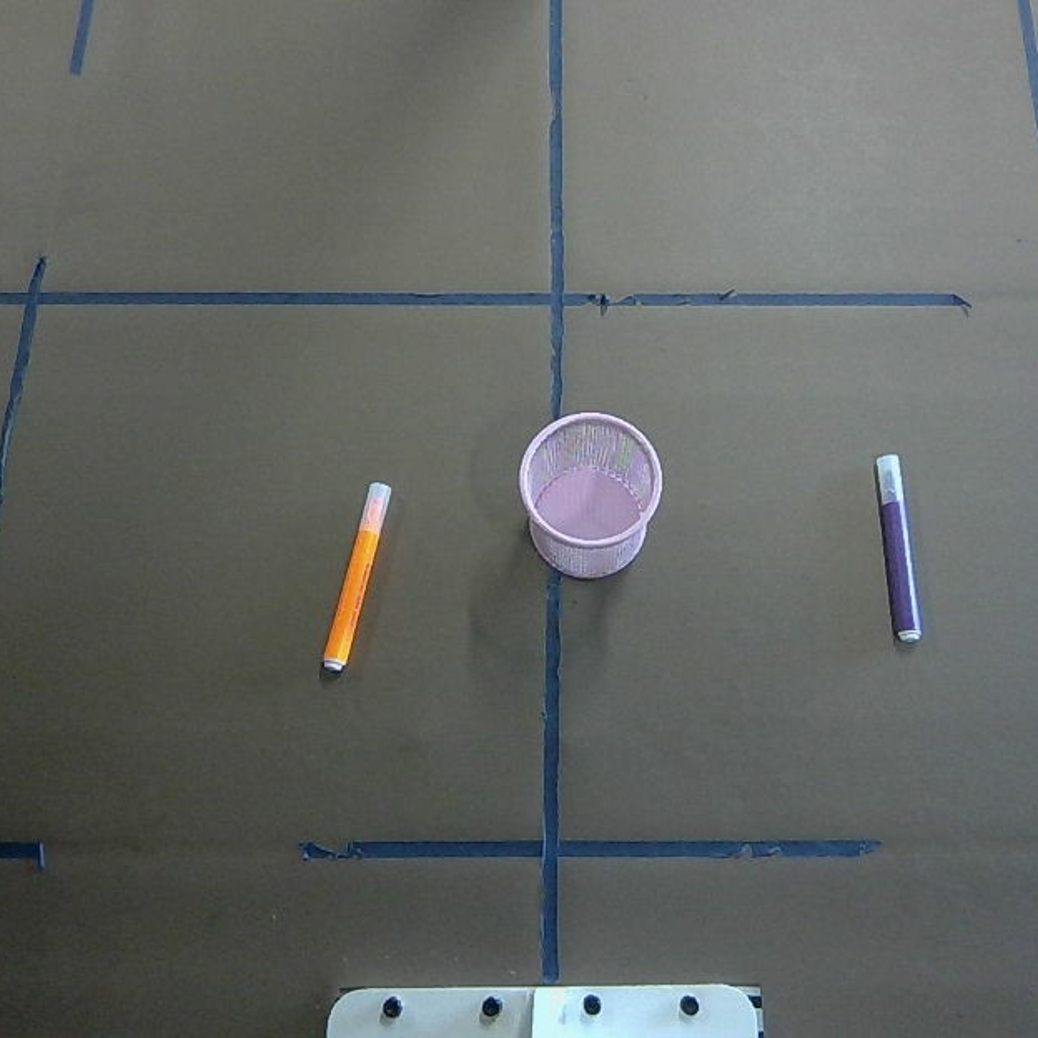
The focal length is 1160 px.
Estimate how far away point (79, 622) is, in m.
0.81
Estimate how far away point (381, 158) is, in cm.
94.2
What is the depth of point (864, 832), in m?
0.76
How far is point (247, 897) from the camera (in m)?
0.74
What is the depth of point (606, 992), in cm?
71.4
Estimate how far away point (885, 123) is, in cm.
95.6
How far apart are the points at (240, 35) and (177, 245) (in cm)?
20.3
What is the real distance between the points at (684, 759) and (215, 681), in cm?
32.2
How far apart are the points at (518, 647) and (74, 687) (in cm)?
30.3
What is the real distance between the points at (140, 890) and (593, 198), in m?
0.59
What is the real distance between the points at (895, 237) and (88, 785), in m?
0.71
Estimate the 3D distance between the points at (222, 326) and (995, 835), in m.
0.66
